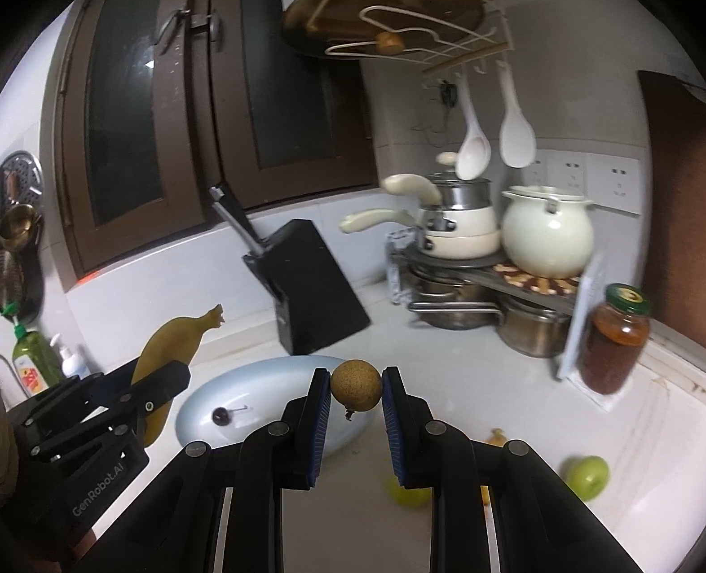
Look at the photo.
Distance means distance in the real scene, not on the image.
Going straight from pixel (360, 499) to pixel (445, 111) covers 25.0 inches.
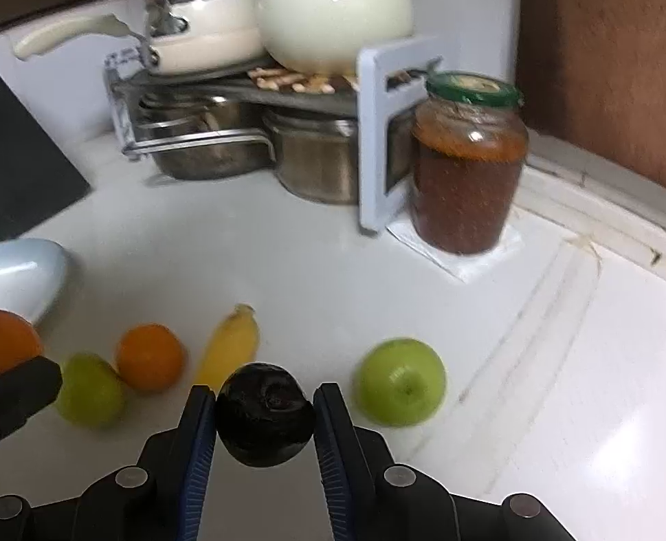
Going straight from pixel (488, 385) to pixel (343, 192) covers 9.6 inches.
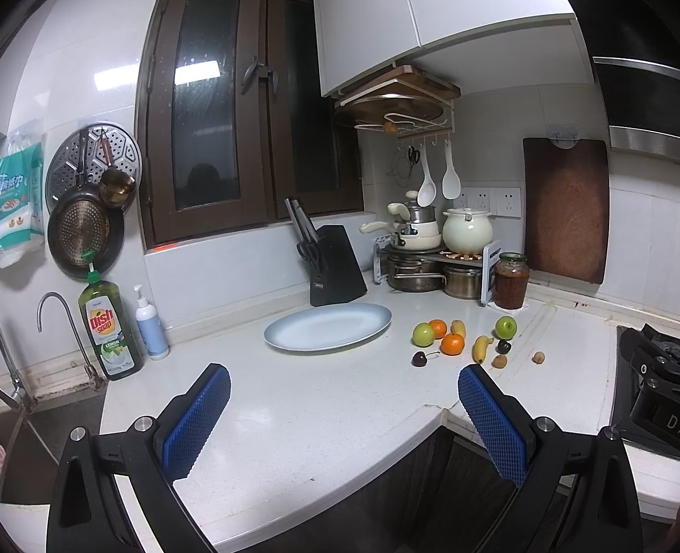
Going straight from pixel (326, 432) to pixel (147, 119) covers 32.9 inches.
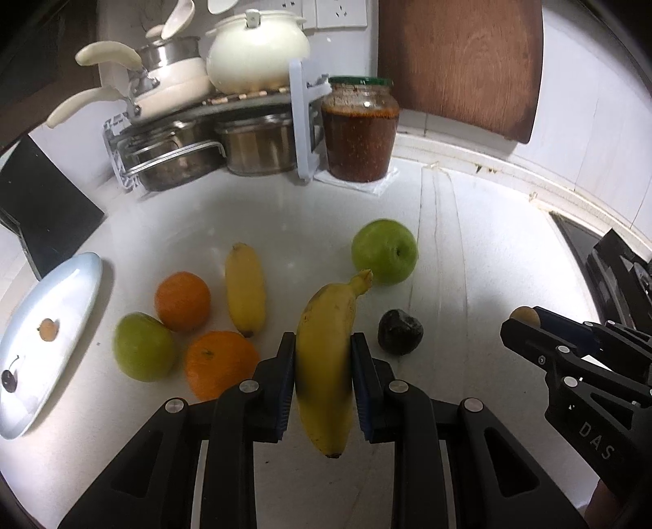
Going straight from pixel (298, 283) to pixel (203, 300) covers 3.0 inches.
